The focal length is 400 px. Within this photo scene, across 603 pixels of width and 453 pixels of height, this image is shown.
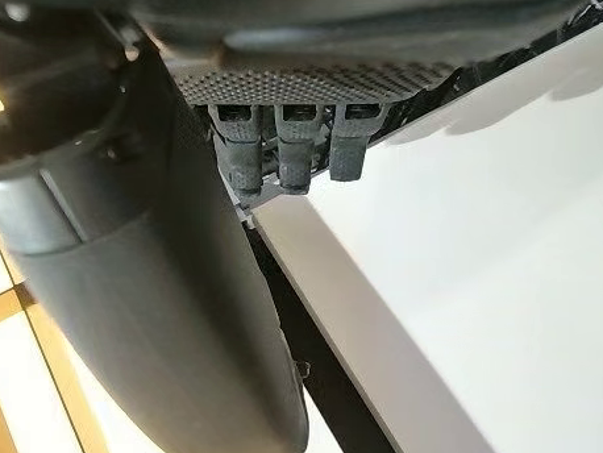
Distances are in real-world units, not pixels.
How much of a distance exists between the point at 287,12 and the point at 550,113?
14.76 inches

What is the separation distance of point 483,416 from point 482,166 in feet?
0.598

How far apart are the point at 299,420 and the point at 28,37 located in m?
0.093

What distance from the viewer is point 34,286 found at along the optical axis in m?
0.059

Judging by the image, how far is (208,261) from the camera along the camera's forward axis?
0.213 feet

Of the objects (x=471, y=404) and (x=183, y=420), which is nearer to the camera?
(x=183, y=420)

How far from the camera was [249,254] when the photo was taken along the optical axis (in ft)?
0.261

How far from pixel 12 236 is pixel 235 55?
0.143 feet

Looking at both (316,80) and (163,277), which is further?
(316,80)

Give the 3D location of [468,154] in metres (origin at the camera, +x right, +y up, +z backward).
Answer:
(0.124, 0.053, -0.324)

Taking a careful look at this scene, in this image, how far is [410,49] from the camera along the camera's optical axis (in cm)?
7.5

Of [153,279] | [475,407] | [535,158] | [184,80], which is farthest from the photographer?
[535,158]

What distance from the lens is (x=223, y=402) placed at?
75mm

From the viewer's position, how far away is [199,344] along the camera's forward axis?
6.6cm

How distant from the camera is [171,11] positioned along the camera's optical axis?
0.056 m

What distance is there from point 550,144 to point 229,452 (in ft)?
1.169

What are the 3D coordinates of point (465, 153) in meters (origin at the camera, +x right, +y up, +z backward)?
(0.122, 0.054, -0.324)

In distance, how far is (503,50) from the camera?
78 mm

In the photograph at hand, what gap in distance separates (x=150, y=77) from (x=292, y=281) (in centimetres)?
18.5

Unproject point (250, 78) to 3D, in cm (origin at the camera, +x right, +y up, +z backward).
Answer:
(-1.0, 2.9, -8.2)

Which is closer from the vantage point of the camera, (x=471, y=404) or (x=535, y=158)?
(x=471, y=404)

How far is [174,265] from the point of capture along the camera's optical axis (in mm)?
60

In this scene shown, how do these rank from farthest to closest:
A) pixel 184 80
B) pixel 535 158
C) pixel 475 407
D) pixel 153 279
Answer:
1. pixel 535 158
2. pixel 475 407
3. pixel 184 80
4. pixel 153 279
